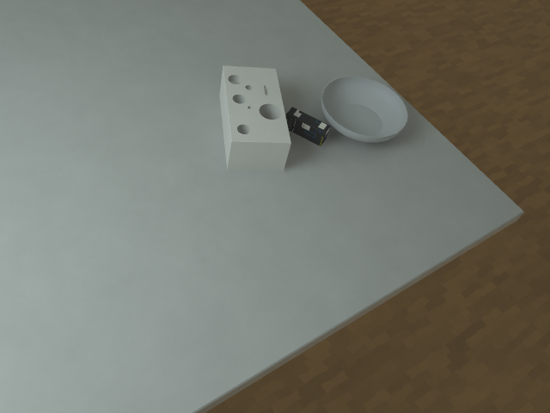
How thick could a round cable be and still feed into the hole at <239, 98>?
23 mm
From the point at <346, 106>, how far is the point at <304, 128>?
133 mm
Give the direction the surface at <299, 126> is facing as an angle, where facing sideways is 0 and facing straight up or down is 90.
0 degrees
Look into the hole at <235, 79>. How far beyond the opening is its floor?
13 mm
